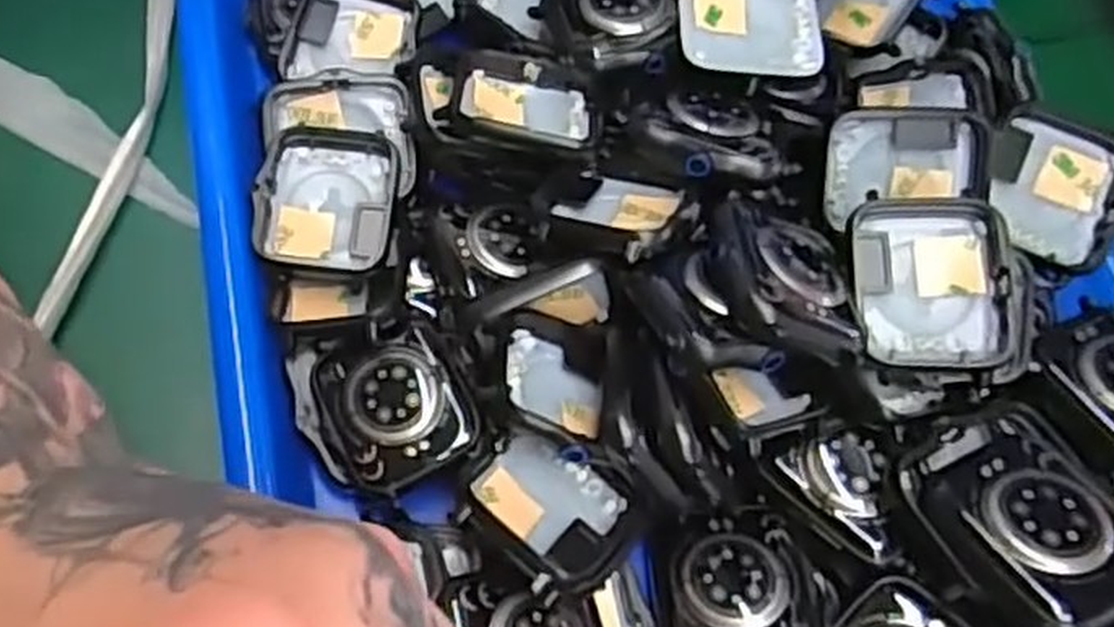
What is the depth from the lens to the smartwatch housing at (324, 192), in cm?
28.4
